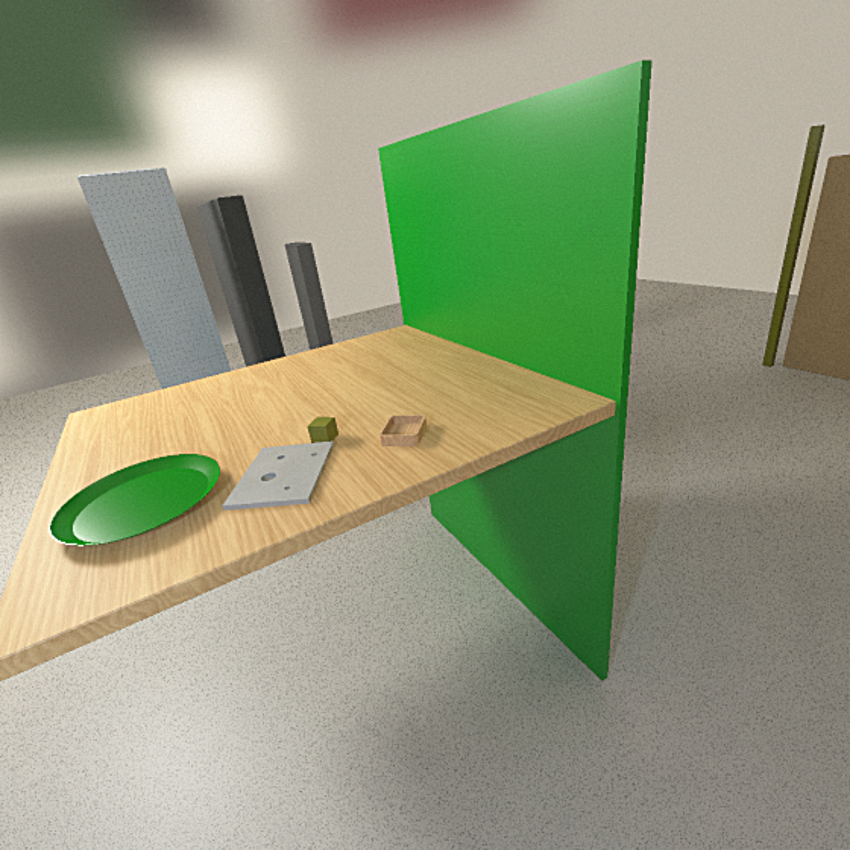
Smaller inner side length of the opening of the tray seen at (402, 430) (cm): 6.2 centimeters
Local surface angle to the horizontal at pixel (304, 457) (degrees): 0 degrees
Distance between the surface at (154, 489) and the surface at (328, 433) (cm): 29.7 centimeters
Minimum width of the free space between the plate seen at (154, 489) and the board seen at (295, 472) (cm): 2.9 centimeters
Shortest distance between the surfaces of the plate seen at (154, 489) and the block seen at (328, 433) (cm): 15.9 centimeters
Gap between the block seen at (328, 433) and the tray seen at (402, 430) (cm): 9.3 centimeters
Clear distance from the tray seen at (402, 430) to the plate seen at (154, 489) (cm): 26.6 centimeters
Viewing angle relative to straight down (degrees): 64 degrees
